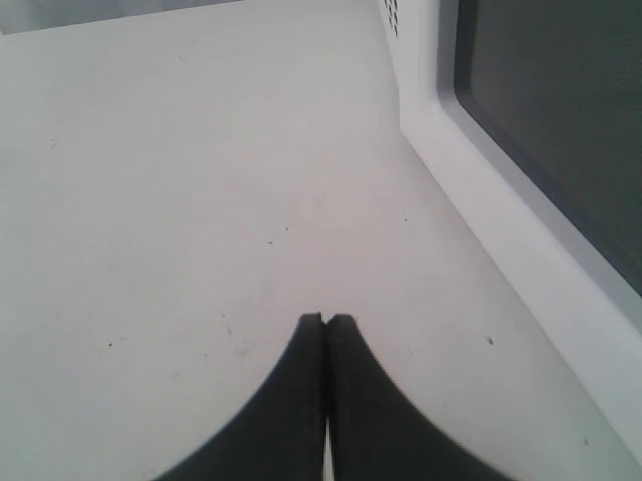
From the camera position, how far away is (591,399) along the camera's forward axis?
20.8 cm

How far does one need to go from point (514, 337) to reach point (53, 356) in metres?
0.225

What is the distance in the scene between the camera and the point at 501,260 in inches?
10.28

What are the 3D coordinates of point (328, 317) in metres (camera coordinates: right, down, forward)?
(0.005, 0.051, 0.252)

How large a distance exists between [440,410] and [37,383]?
0.617ft

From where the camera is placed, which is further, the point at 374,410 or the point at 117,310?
the point at 117,310

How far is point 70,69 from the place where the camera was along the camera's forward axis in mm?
523

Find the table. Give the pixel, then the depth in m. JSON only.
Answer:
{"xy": [151, 200], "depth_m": 0.339}

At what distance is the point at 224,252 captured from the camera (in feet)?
0.967

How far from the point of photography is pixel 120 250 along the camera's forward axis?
0.999 feet

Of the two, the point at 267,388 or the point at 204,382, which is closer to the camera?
the point at 267,388

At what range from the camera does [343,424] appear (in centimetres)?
7.3

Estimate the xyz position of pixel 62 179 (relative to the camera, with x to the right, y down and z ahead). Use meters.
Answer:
(-0.190, -0.028, 0.368)

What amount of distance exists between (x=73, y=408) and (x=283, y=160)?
0.671ft

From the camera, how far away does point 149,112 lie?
1.430 feet

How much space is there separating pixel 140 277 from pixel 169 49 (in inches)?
13.48

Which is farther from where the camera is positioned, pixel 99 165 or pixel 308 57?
pixel 308 57

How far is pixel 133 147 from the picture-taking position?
0.393 metres
